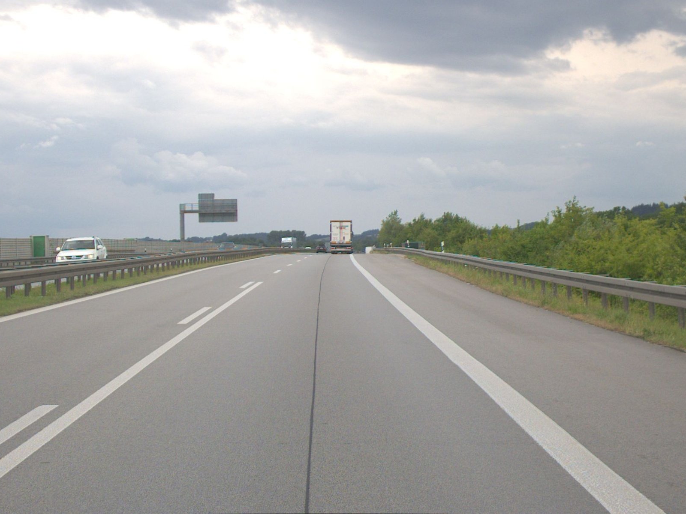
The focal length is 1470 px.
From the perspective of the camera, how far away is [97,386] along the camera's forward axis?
14.5 meters

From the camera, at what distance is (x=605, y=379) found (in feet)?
50.9

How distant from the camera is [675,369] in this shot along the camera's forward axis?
1674cm

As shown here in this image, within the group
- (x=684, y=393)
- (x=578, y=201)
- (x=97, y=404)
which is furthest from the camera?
(x=578, y=201)

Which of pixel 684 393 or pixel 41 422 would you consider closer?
pixel 41 422

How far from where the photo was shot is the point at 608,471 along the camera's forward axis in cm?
957

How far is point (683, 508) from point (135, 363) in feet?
31.6

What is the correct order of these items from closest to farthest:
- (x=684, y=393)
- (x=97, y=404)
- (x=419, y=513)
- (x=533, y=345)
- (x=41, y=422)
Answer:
(x=419, y=513) → (x=41, y=422) → (x=97, y=404) → (x=684, y=393) → (x=533, y=345)

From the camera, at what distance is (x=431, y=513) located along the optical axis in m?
8.07

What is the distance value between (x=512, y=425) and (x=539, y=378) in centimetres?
413

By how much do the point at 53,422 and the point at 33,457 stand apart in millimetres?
1933

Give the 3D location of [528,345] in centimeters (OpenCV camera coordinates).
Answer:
(254, 120, 2017)

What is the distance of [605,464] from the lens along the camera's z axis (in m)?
9.86

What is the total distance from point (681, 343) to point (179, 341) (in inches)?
271

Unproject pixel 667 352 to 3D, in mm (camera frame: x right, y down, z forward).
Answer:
(4200, 1229, 19073)

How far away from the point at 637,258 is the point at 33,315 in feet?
66.5

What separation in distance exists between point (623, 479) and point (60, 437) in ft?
13.7

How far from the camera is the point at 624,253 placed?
142ft

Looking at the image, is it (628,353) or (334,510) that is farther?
(628,353)

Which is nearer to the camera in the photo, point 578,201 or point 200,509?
point 200,509

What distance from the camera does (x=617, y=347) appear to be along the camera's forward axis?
19.9 metres

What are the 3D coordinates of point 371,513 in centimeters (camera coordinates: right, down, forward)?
(16, 140, 806)

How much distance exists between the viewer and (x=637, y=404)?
13.4 metres
